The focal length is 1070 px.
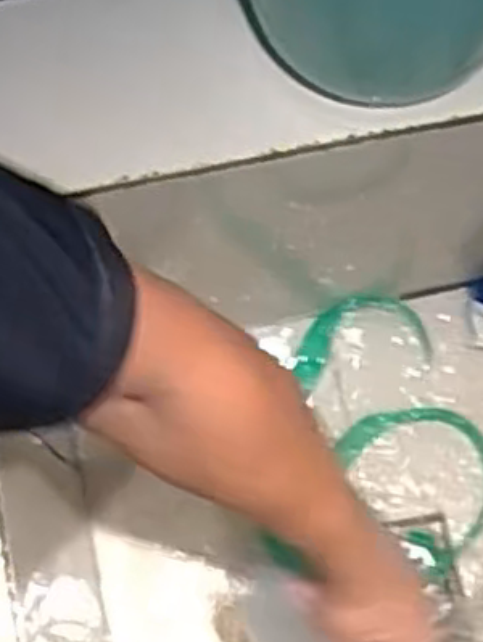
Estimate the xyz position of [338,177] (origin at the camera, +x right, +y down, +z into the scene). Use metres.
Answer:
(0.083, -0.122, 0.907)

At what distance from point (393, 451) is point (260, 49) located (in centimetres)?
43.6

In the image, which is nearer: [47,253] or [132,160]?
[47,253]

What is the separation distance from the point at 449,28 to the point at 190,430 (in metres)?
0.302

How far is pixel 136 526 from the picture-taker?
88.7 centimetres

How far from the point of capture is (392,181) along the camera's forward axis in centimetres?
89.7

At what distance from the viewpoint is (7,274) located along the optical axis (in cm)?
33.0

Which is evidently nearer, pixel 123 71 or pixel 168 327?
pixel 168 327

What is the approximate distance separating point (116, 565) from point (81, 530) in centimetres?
4.2

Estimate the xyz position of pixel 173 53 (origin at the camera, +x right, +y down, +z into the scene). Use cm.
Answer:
(-3.8, -14.7, 58.8)

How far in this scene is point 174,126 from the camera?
0.574 metres

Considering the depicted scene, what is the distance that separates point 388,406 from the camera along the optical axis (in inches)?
36.61

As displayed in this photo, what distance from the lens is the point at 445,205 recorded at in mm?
896

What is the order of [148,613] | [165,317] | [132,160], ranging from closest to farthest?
[165,317] < [132,160] < [148,613]

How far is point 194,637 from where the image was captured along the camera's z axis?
0.873m

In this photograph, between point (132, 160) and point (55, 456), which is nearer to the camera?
point (132, 160)

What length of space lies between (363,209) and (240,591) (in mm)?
337

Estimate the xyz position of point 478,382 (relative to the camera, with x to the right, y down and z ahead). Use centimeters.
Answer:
(20.5, 5.3, 92.4)

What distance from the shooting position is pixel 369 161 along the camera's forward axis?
89.2 cm

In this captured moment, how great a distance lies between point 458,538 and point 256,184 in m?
0.346

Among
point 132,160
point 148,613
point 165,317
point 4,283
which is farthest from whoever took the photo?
point 148,613

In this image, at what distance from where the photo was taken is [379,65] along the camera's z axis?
0.652 m

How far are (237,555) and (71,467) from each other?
0.156m
